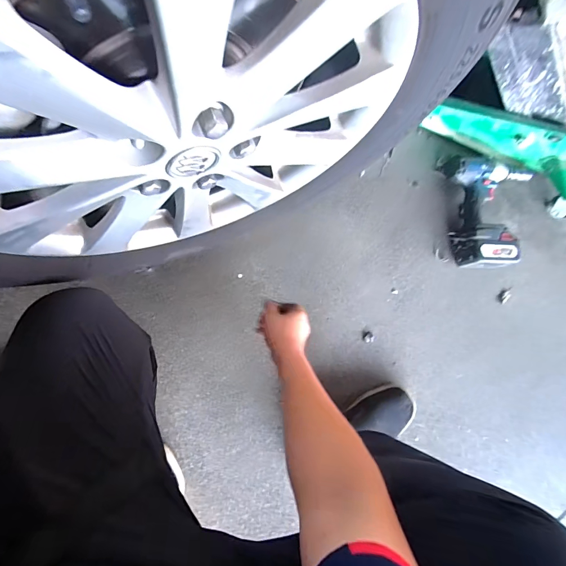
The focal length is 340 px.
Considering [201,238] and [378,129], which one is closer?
[378,129]

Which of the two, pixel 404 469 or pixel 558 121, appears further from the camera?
pixel 558 121

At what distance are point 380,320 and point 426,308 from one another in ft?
0.373

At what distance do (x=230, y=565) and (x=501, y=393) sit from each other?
69.8cm

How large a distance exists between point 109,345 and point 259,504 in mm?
507

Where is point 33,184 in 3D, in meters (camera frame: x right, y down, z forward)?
(-0.211, -0.083, 0.292)

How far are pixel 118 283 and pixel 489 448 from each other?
0.879m

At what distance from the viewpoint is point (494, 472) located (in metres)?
0.776

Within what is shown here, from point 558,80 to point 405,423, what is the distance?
2.394ft

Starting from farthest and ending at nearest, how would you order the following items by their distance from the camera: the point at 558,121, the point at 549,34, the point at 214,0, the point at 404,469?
1. the point at 558,121
2. the point at 549,34
3. the point at 404,469
4. the point at 214,0

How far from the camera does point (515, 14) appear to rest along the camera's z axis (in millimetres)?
414

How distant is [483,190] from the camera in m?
0.780

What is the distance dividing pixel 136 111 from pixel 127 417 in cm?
33.4

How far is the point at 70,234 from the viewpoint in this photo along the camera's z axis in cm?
45.0

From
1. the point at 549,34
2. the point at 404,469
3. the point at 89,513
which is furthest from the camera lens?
the point at 549,34

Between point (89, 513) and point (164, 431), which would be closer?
point (89, 513)

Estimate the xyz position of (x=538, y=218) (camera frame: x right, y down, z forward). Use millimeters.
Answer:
(637, -162, 857)

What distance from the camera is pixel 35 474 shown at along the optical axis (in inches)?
13.30

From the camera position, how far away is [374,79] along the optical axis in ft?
1.210

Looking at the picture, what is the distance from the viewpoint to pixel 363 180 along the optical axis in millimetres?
805

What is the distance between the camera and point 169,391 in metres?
0.711

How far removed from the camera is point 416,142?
818 mm

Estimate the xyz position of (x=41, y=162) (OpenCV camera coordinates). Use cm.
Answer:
(-20.2, -10.1, 28.8)
